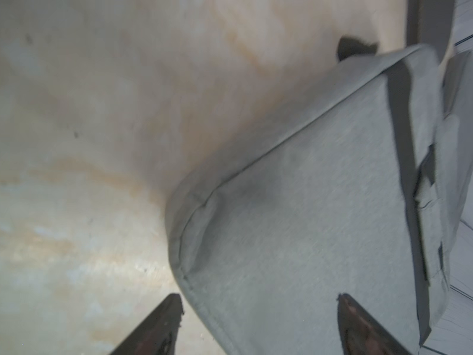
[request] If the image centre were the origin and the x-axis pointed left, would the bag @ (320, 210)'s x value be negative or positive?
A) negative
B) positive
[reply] A) negative
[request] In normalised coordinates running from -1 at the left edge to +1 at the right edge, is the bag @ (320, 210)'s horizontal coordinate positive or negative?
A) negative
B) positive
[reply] B) positive
